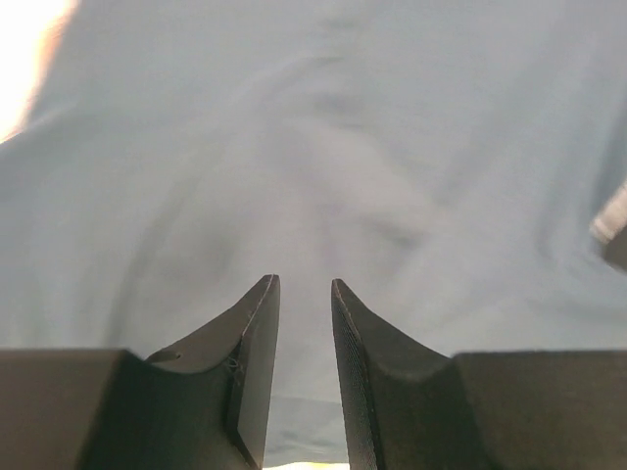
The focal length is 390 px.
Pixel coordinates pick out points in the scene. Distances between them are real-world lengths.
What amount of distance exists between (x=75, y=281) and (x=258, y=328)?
17.7 centimetres

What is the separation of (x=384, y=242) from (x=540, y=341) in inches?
6.46

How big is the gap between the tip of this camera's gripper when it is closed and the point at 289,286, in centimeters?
9.9

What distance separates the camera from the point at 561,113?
0.245 metres

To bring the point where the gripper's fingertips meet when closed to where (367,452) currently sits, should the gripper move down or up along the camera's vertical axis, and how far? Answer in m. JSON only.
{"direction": "down", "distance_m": 0.021}

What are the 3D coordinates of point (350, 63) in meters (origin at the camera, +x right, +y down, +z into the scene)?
(0.025, -0.097, 0.212)

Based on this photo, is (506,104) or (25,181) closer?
(25,181)

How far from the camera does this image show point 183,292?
0.235 metres

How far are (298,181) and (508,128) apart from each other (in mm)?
139

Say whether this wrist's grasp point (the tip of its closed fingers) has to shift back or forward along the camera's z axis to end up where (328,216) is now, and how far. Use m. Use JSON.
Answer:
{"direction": "forward", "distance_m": 0.088}

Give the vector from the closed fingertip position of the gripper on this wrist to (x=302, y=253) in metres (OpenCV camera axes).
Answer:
(-0.001, -0.009, 0.092)

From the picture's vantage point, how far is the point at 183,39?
0.636ft

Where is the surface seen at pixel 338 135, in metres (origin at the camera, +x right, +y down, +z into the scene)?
(0.019, -0.060, 0.224)

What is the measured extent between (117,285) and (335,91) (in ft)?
0.557

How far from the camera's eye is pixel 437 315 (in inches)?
10.85

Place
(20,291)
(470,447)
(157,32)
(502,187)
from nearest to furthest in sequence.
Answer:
(470,447) < (157,32) < (20,291) < (502,187)

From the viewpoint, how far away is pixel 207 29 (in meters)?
0.195

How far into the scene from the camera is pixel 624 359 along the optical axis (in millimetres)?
33

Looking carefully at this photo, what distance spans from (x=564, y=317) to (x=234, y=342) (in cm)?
30.9

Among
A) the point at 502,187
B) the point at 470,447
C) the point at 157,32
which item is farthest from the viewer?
the point at 502,187

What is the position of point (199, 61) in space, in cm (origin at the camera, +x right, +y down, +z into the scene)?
(-5.5, -9.2, 19.8)

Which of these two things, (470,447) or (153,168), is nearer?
(470,447)

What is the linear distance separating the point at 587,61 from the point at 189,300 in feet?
0.949

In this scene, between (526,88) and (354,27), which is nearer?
(354,27)

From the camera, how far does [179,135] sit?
20.8 cm

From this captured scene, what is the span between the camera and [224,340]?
8.4 cm

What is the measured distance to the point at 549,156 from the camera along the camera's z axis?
0.253 m
